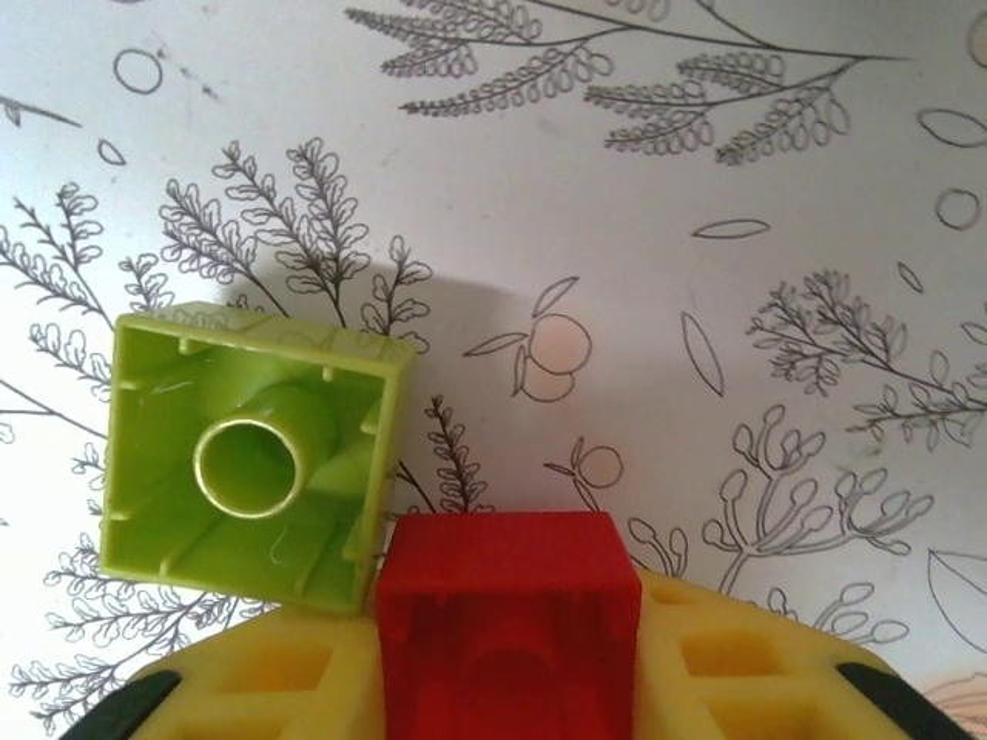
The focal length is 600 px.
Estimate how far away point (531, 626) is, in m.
0.072
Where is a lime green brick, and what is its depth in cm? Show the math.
Pixel: (252, 458)
Edges: (223, 592), (270, 317)
Apparent span = sqrt((270 - 223)^2 + (592 - 317)^2) = 279 px
Real span: about 3.7 cm
Distance from the camera = focal length * real span / apparent span = 600 * 3.7 / 279 = 8.0 cm
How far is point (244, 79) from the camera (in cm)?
8.1
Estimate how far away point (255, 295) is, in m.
0.087
